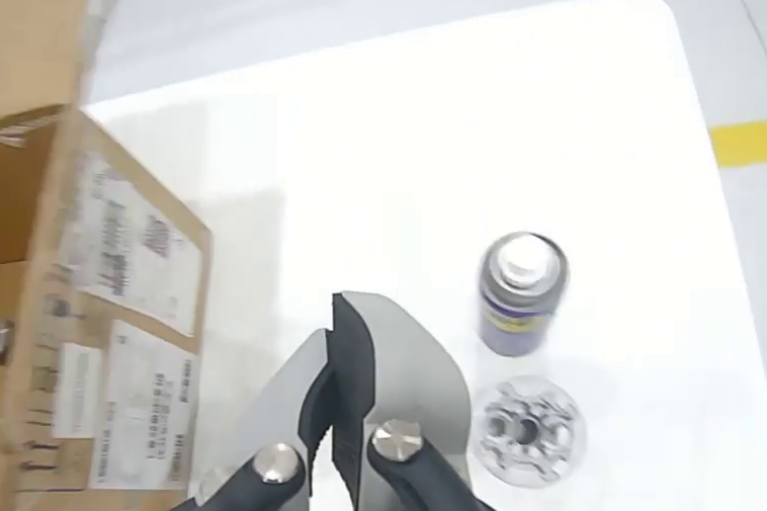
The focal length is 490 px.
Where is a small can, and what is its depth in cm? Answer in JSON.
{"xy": [525, 269], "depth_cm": 23.3}
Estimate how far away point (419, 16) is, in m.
1.300
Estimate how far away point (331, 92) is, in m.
0.425
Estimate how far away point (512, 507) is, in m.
0.299
